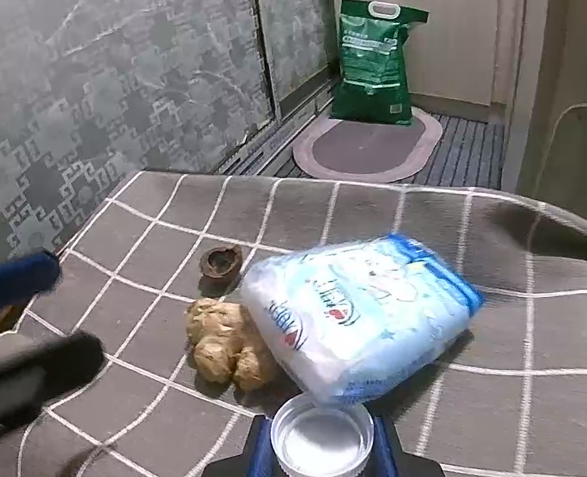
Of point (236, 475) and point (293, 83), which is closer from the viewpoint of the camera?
point (236, 475)

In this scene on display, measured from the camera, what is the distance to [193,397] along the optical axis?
14.2cm

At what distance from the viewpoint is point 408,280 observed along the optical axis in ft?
0.453

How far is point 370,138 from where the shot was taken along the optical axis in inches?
48.15

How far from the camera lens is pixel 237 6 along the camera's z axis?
837 mm

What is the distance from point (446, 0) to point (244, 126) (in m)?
0.750

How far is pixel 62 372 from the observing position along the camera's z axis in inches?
3.82

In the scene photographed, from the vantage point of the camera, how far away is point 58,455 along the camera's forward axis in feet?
0.360

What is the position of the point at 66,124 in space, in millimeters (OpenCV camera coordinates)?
(-338, -185, 542)

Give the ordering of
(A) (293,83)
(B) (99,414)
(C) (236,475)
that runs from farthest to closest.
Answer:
(A) (293,83) > (B) (99,414) > (C) (236,475)

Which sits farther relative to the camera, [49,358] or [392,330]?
[392,330]

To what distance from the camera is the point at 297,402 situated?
11.8 centimetres

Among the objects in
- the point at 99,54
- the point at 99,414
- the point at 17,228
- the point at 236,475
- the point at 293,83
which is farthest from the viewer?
the point at 293,83

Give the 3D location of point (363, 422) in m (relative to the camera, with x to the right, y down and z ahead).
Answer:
(0.020, 0.053, 0.110)

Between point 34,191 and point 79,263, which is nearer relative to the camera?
point 79,263

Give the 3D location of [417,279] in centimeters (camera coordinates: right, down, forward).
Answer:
(4.3, 1.4, 14.0)

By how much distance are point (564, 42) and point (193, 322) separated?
45.7 centimetres

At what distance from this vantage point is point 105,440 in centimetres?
11.7

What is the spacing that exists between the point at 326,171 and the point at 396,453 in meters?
1.035

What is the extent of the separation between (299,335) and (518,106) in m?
0.798

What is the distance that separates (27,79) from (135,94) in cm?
22.0

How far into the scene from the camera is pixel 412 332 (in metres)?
0.121
